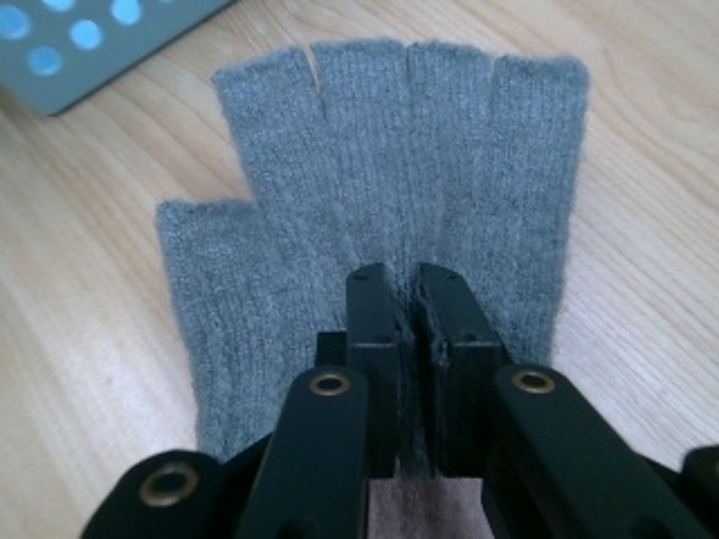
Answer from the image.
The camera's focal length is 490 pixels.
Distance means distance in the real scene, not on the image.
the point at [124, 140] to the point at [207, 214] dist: 8.7 cm.
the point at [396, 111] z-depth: 10.0 cm.
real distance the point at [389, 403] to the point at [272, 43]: 15.3 cm.
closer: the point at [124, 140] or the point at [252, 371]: The point at [252, 371].
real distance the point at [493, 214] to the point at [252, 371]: 5.6 cm.
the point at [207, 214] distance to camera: 10.2 cm.
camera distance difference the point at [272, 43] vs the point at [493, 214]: 8.3 cm.
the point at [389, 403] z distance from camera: 7.1 cm.
